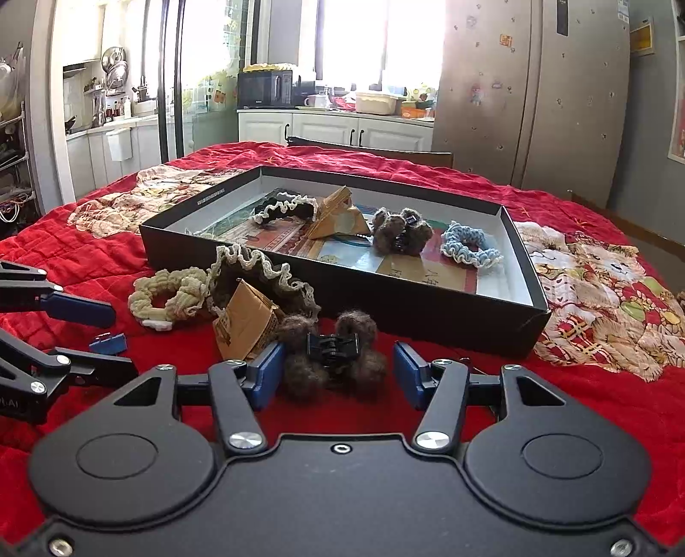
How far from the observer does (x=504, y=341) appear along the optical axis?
179 mm

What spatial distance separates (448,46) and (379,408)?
4.767 ft

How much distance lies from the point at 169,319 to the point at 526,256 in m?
0.272

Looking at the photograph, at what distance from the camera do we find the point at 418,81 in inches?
71.87

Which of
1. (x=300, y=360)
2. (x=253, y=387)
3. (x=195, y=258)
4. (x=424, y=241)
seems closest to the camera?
(x=253, y=387)

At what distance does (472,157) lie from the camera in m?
1.276

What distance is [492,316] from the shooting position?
17.4cm

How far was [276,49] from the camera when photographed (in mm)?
2016

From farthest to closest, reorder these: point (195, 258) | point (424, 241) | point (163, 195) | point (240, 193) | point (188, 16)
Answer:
1. point (188, 16)
2. point (163, 195)
3. point (240, 193)
4. point (424, 241)
5. point (195, 258)

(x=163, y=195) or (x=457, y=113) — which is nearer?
(x=163, y=195)

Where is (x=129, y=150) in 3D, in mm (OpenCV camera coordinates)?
(-1927, -1089, 2285)

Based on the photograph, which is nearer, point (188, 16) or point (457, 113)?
point (457, 113)

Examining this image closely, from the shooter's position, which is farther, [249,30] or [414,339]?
[249,30]

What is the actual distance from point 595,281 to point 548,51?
1.279 meters

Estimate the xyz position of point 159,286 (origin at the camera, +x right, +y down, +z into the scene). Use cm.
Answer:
(-13.5, 1.2, 21.0)

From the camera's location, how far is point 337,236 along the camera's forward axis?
0.309 meters

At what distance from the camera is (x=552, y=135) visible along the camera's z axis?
42.32 inches

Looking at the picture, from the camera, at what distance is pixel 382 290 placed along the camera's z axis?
0.189 m

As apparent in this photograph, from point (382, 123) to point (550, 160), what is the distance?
0.962 metres

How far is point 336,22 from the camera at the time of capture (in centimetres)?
185.4

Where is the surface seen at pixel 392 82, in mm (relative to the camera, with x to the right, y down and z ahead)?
(356, -1288, 1900)

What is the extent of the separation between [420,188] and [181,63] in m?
1.911

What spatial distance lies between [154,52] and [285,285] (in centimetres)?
391.8
